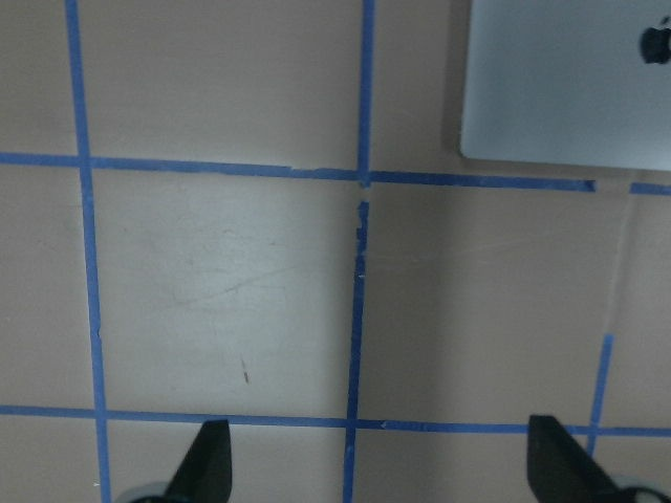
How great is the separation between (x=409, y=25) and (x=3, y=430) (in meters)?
0.54

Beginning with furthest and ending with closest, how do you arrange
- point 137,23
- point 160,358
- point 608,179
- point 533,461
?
point 160,358
point 608,179
point 137,23
point 533,461

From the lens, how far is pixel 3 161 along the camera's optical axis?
417 mm

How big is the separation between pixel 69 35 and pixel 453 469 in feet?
1.75

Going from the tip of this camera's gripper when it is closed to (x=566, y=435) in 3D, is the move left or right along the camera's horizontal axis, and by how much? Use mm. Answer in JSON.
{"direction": "right", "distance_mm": 49}

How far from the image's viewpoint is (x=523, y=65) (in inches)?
15.86

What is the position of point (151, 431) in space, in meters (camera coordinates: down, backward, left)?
(0.175, -0.479, 0.184)

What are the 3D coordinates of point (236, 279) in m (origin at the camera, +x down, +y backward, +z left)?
(0.024, -0.446, 0.094)

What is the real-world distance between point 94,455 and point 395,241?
1.200ft

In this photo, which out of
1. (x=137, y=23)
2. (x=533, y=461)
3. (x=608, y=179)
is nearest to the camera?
(x=533, y=461)

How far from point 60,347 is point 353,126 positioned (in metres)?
0.34

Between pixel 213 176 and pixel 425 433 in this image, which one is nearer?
pixel 213 176

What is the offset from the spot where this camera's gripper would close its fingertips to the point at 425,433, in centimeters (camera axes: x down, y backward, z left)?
(12.2, -32.5, -7.4)

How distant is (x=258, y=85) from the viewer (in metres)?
0.41

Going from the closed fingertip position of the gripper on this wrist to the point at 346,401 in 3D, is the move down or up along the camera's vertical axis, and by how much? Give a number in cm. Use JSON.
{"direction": "down", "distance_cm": 8.8}

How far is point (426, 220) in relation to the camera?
1.436ft

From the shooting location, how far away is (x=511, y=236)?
442 millimetres

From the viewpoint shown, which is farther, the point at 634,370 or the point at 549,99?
the point at 634,370

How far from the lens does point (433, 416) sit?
48.2 cm

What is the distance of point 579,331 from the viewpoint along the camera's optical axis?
0.46 metres

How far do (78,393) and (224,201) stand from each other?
238 millimetres

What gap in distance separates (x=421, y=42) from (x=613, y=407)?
15.58 inches

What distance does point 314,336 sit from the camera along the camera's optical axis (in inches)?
18.13

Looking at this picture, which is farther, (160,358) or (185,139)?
(160,358)

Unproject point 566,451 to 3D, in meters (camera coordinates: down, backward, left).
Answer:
(0.050, -0.122, -0.057)

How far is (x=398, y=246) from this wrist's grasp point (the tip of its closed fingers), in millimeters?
293

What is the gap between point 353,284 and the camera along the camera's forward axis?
0.45 metres
